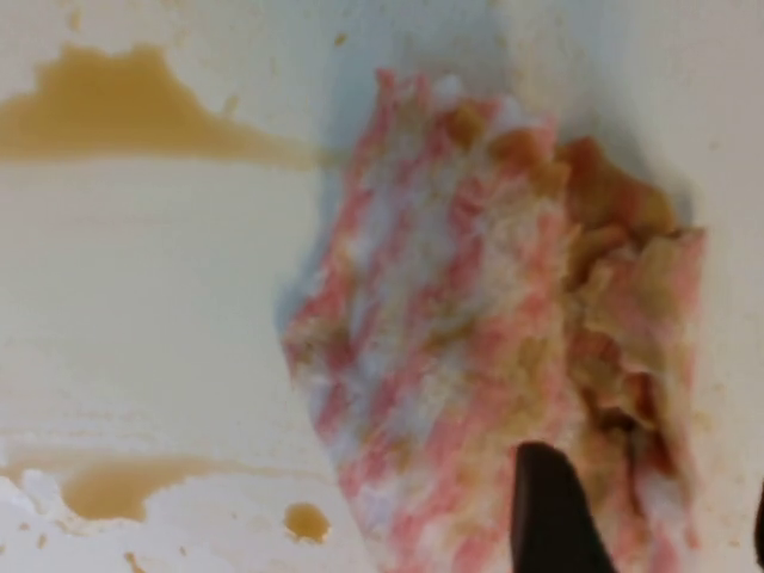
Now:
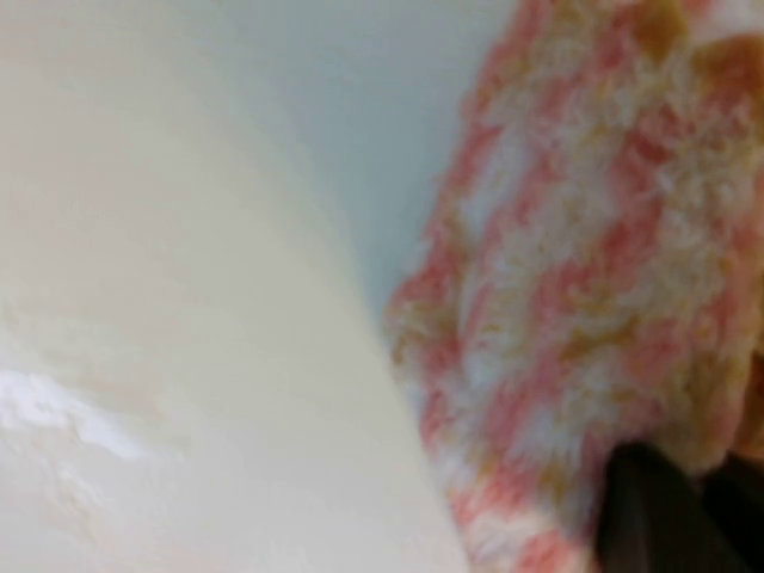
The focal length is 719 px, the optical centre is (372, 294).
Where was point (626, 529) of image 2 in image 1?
on the gripper
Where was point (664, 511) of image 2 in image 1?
on the gripper
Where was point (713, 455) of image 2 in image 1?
on the gripper
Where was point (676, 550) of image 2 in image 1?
on the gripper
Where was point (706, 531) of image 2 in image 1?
on the gripper
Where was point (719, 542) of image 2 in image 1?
on the gripper
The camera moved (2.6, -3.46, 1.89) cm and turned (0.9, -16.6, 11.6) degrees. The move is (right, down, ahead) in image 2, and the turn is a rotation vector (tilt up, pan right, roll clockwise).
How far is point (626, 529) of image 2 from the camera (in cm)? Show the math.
In image 1: it moves with the camera, so can't triangulate
Depth ≈ 10.2 cm
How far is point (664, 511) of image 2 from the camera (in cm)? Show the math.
In image 1: it moves with the camera, so can't triangulate
Depth ≈ 9.1 cm
